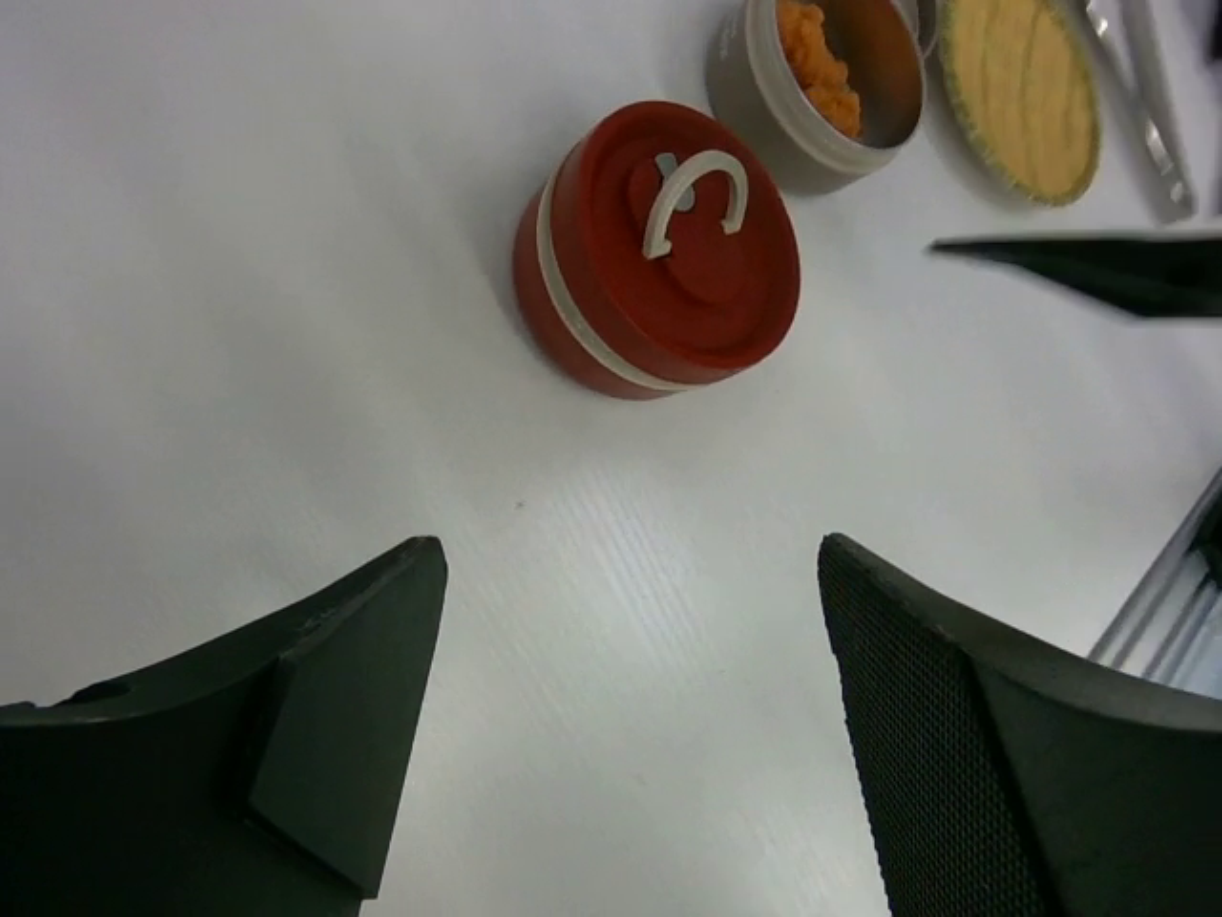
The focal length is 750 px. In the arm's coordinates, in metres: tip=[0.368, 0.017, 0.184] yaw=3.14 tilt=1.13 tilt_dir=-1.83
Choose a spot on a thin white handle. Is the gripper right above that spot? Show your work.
Thin white handle: pixel (715, 161)
Where the gripper would land: (429, 579)
Error right in the image ≈ 0.082 m
Error up in the image ≈ 0.158 m
Image right, in the arm's axes = (cos(yaw), sin(yaw)) = (cos(3.14), sin(3.14)) = (-1.000, 0.002)
Image up, in the arm's axes = (-sin(yaw), cos(yaw)) = (-0.002, -1.000)
Move = error right × image right + error up × image up = 0.082 × (-1.000, 0.002) + 0.158 × (-0.002, -1.000) = (-0.082, -0.158) m
Target = tip + move = (0.368, 0.017) + (-0.082, -0.158) = (0.286, -0.141) m
Distance to move = √((-0.082)² + (-0.158)²) = 0.178 m
Lined up (within 0.02 m)? 0.178 ≥ 0.02, so no
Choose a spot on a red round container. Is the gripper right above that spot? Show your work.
Red round container: pixel (655, 249)
Where the gripper would land: (429, 579)
Error right in the image ≈ 0.065 m
Error up in the image ≈ 0.125 m
Image right, in the arm's axes = (cos(yaw), sin(yaw)) = (cos(3.14), sin(3.14)) = (-1.000, 0.002)
Image up, in the arm's axes = (-sin(yaw), cos(yaw)) = (-0.002, -1.000)
Move = error right × image right + error up × image up = 0.065 × (-1.000, 0.002) + 0.125 × (-0.002, -1.000) = (-0.065, -0.125) m
Target = tip + move = (0.368, 0.017) + (-0.065, -0.125) = (0.303, -0.108) m
Distance to move = √((-0.065)² + (-0.125)²) = 0.141 m
Lined up (within 0.02 m)? 0.141 ≥ 0.02, so no
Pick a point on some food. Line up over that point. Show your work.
Food: pixel (821, 75)
Where the gripper would land: (429, 579)
Error right in the image ≈ 0.194 m
Error up in the image ≈ 0.276 m
Image right, in the arm's axes = (cos(yaw), sin(yaw)) = (cos(3.14), sin(3.14)) = (-1.000, 0.002)
Image up, in the arm's axes = (-sin(yaw), cos(yaw)) = (-0.002, -1.000)
Move = error right × image right + error up × image up = 0.194 × (-1.000, 0.002) + 0.276 × (-0.002, -1.000) = (-0.195, -0.276) m
Target = tip + move = (0.368, 0.017) + (-0.195, -0.276) = (0.173, -0.259) m
Distance to move = √((-0.195)² + (-0.276)²) = 0.338 m
Already lined up (within 0.02 m)? 0.338 ≥ 0.02, so no
